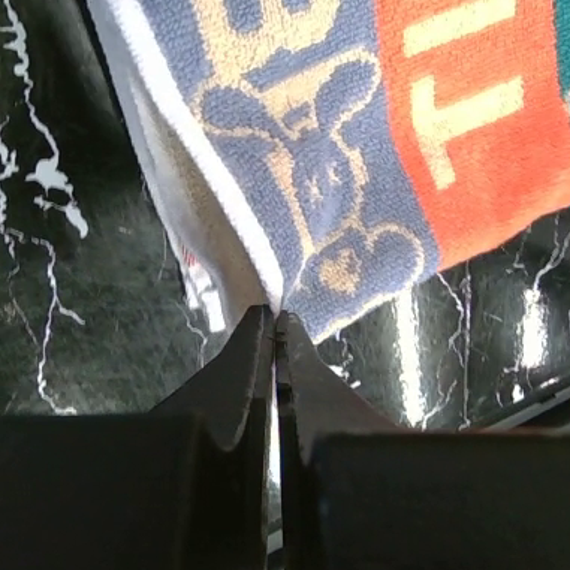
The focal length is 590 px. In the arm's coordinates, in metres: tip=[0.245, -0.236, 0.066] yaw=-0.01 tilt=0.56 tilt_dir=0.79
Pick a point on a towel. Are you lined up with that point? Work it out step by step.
Towel: pixel (368, 77)
Where the gripper would land: (247, 284)
Gap right in the image ≈ 0.042 m
Gap up in the image ≈ 0.052 m
Image right, in the arm's axes = (cos(yaw), sin(yaw)) = (cos(-0.01), sin(-0.01)) = (1.000, -0.010)
Image up, in the arm's axes = (-sin(yaw), cos(yaw)) = (0.010, 1.000)
Move = gap right × image right + gap up × image up = 0.042 × (1.000, -0.010) + 0.052 × (0.010, 1.000) = (0.043, 0.052) m
Goal = tip + move = (0.245, -0.236) + (0.043, 0.052) = (0.288, -0.184) m
Length of the move = √(0.043² + 0.052²) = 0.067 m
Lined up (within 0.02 m)? 0.067 ≥ 0.02, so no
